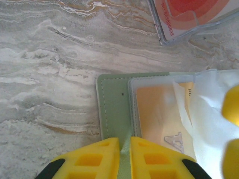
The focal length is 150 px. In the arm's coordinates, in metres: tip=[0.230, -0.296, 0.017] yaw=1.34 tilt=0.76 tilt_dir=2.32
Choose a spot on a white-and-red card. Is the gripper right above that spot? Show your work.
White-and-red card: at (187, 15)
Spot straight below the gripper: (122, 144)
Gap right in the image ≈ 0.040 m
Gap up in the image ≈ 0.091 m
Image right, in the arm's axes = (cos(yaw), sin(yaw)) = (cos(1.34), sin(1.34)) = (0.229, 0.973)
Image up, in the arm's axes = (-sin(yaw), cos(yaw)) = (-0.973, 0.229)
Move = gap right × image right + gap up × image up = 0.040 × (0.229, 0.973) + 0.091 × (-0.973, 0.229) = (-0.079, 0.060) m
Target = tip + move = (0.230, -0.296) + (-0.079, 0.060) = (0.151, -0.236) m
Distance to move = √((-0.079)² + 0.060²) = 0.099 m
Lined up (within 0.02 m)? 0.099 ≥ 0.02, so no
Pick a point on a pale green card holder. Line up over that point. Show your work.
Pale green card holder: at (112, 107)
Spot straight below the gripper: (122, 144)
Gap right in the image ≈ -0.007 m
Gap up in the image ≈ 0.024 m
Image right, in the arm's axes = (cos(yaw), sin(yaw)) = (cos(1.34), sin(1.34)) = (0.229, 0.973)
Image up, in the arm's axes = (-sin(yaw), cos(yaw)) = (-0.973, 0.229)
Move = gap right × image right + gap up × image up = -0.007 × (0.229, 0.973) + 0.024 × (-0.973, 0.229) = (-0.025, -0.001) m
Target = tip + move = (0.230, -0.296) + (-0.025, -0.001) = (0.205, -0.297) m
Distance to move = √((-0.025)² + (-0.001)²) = 0.025 m
Lined up before the move (within 0.02 m)? 0.025 ≥ 0.02, so no
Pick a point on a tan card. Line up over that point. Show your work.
Tan card: at (157, 112)
Spot straight below the gripper: (122, 144)
Gap right in the image ≈ 0.025 m
Gap up in the image ≈ 0.021 m
Image right, in the arm's axes = (cos(yaw), sin(yaw)) = (cos(1.34), sin(1.34)) = (0.229, 0.973)
Image up, in the arm's axes = (-sin(yaw), cos(yaw)) = (-0.973, 0.229)
Move = gap right × image right + gap up × image up = 0.025 × (0.229, 0.973) + 0.021 × (-0.973, 0.229) = (-0.015, 0.029) m
Target = tip + move = (0.230, -0.296) + (-0.015, 0.029) = (0.215, -0.267) m
Distance to move = √((-0.015)² + 0.029²) = 0.033 m
Lined up before the move (within 0.02 m)? 0.033 ≥ 0.02, so no
